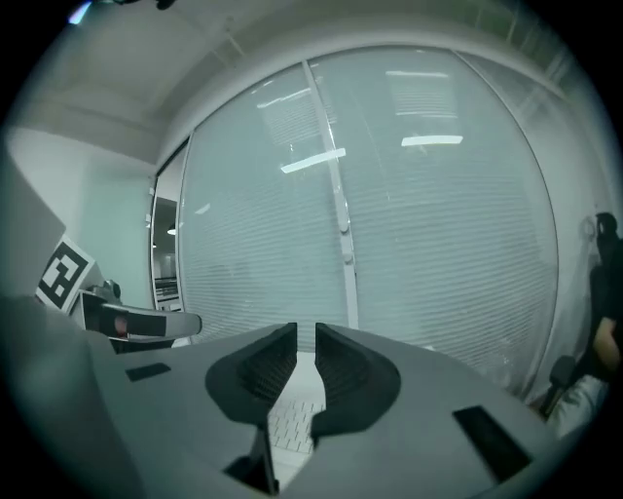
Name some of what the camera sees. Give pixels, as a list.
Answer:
- keyboard (293, 425)

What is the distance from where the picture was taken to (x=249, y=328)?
52.1cm

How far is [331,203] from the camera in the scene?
0.435 meters

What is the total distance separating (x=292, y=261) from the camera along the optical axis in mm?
479

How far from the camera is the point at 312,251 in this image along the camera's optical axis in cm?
45.7

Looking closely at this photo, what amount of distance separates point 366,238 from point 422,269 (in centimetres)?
18.5

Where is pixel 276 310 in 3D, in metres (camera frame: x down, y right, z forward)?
(0.221, -0.126, 0.491)

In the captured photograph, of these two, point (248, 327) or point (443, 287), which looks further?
point (248, 327)

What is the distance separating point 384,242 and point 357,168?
0.235 m

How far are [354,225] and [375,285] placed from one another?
18.0 centimetres

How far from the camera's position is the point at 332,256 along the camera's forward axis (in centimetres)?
43.7

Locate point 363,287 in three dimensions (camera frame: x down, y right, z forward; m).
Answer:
(0.114, 0.146, 0.401)

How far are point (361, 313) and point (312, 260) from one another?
21.6 centimetres

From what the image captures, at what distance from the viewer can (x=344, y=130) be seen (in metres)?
0.414

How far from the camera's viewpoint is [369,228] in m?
0.400

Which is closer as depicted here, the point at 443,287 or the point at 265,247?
the point at 443,287

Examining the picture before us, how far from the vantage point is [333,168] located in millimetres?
428
